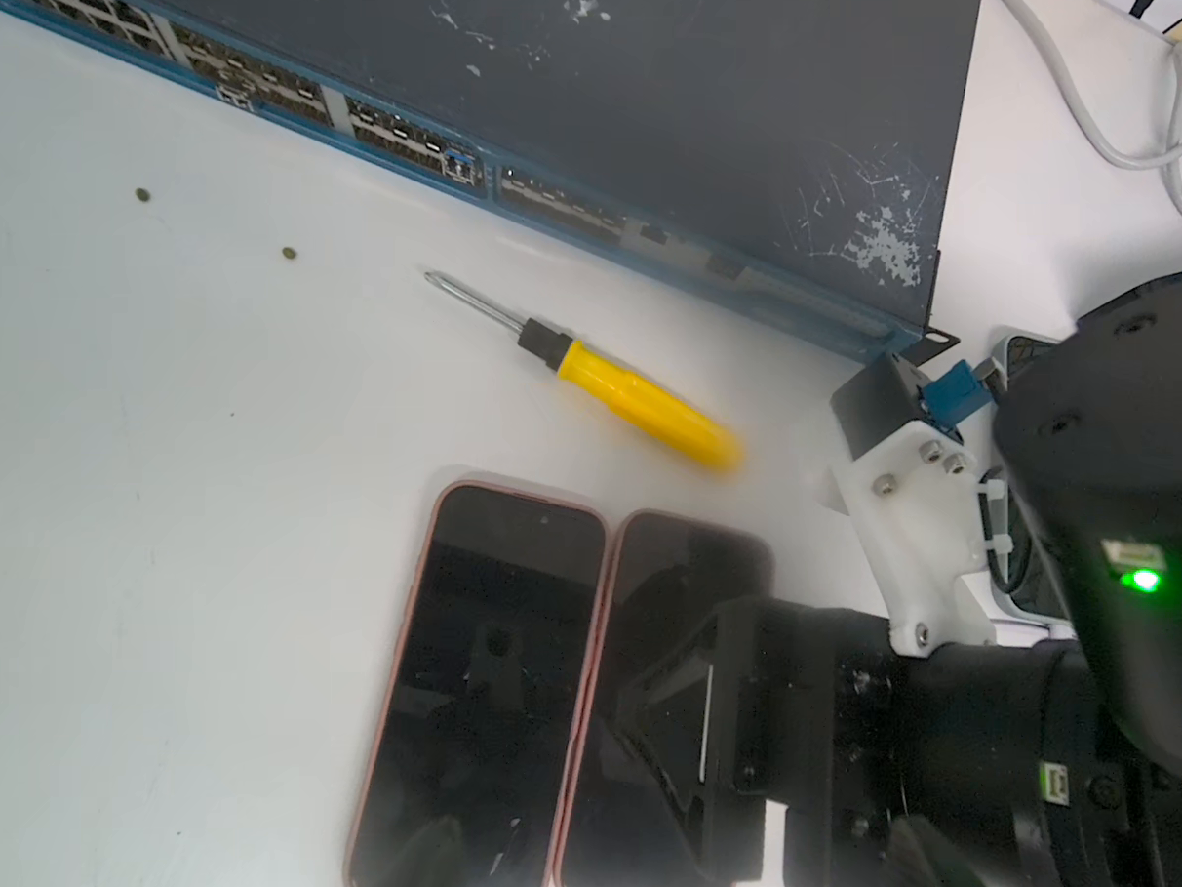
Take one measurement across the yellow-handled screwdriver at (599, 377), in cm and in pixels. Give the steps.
True span ≈ 16.3 cm
Endpoints: (425, 272), (739, 462)
Span in pixels = sqrt((739 - 425)^2 + (462 - 272)^2) = 367 px
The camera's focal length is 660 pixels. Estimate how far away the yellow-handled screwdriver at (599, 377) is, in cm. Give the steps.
Distance from the camera = focal length * true span / span in pixels = 660 * 16.3 / 367 = 29.3 cm
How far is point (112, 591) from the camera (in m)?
0.24
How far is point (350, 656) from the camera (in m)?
0.26
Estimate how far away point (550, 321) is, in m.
0.31
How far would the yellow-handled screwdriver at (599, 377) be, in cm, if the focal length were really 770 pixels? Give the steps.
Distance from the camera = focal length * true span / span in pixels = 770 * 16.3 / 367 = 34.2 cm
